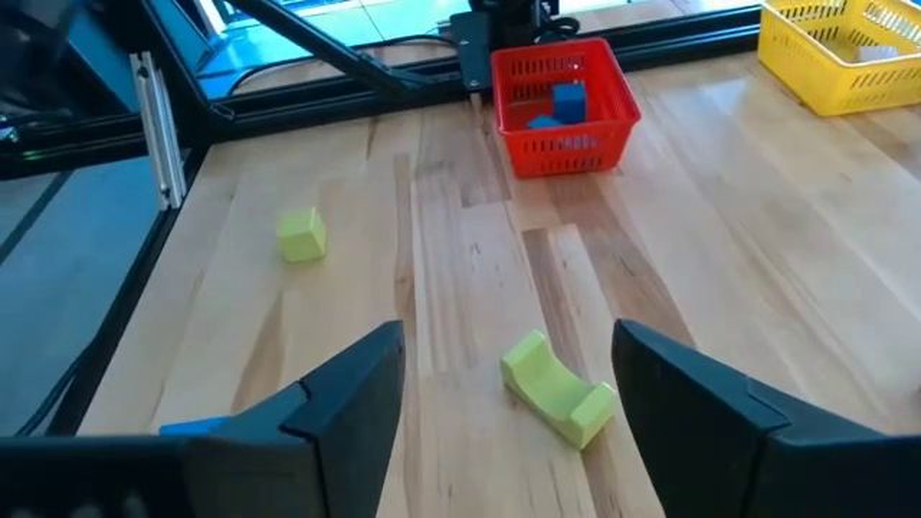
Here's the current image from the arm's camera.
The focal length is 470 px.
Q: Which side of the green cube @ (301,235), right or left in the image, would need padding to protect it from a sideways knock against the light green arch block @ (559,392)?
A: Right
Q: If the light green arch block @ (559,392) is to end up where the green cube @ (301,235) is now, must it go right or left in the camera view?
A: Left
